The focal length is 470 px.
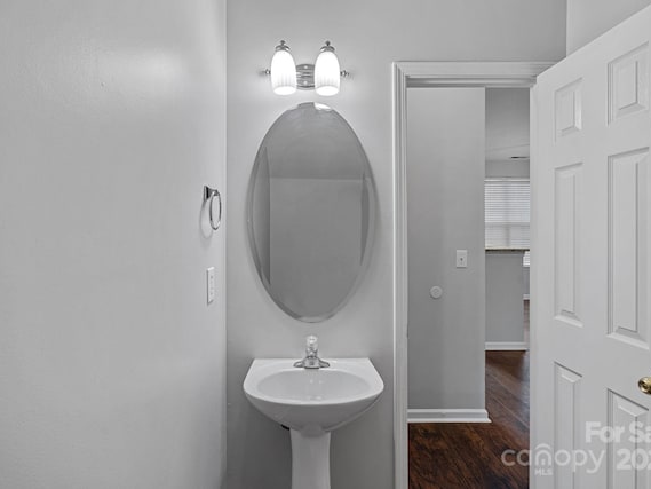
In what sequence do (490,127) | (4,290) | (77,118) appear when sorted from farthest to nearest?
(490,127) → (77,118) → (4,290)

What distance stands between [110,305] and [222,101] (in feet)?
4.27

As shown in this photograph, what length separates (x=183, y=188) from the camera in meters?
1.31

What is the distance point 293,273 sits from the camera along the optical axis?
6.74 ft

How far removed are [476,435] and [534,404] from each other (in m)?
1.05

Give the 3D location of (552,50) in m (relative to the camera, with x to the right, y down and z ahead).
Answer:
(0.98, -0.84, 2.01)

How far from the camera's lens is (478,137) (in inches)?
123

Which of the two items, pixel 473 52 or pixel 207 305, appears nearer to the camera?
pixel 207 305

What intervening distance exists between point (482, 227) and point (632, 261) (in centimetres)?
177

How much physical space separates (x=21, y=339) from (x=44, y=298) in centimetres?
6

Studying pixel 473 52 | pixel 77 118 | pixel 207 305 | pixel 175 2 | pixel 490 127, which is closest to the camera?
pixel 77 118

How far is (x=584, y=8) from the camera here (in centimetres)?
189

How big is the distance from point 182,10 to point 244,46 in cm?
74

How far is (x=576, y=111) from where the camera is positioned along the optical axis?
1.69m

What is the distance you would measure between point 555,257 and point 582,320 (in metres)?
0.28

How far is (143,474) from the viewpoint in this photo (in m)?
0.99

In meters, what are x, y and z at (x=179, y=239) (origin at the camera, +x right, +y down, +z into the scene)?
(-0.39, -0.01, 1.26)

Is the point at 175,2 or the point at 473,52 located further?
the point at 473,52

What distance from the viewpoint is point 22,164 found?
0.56 metres

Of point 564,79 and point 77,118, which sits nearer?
point 77,118

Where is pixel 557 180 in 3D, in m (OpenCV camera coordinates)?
(0.90, -0.25, 1.80)

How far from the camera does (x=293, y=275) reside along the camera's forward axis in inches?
80.8

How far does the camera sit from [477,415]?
3127mm
